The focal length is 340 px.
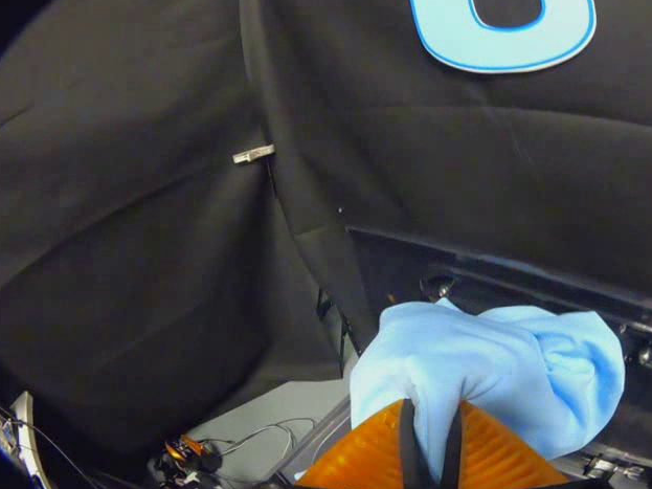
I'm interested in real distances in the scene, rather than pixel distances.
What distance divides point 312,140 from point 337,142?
9.5cm

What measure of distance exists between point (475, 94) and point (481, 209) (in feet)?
0.77

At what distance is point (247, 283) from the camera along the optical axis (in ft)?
3.38

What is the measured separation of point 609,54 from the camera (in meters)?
0.26

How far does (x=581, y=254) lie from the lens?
0.44m

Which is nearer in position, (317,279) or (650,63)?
(650,63)

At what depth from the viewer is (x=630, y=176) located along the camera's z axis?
0.32 metres

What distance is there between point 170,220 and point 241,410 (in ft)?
2.85

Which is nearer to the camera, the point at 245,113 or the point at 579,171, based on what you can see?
the point at 579,171

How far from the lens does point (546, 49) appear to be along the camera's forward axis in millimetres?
322

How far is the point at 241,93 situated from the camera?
2.714ft

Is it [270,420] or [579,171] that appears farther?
[270,420]

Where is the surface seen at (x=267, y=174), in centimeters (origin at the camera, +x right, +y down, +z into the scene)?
(-17.3, -22.1, 94.2)

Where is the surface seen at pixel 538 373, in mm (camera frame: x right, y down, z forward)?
(89, 66, 119)

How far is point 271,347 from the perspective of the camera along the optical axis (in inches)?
46.74

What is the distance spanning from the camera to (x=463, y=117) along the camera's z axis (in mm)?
492

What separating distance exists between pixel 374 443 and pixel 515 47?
0.53m
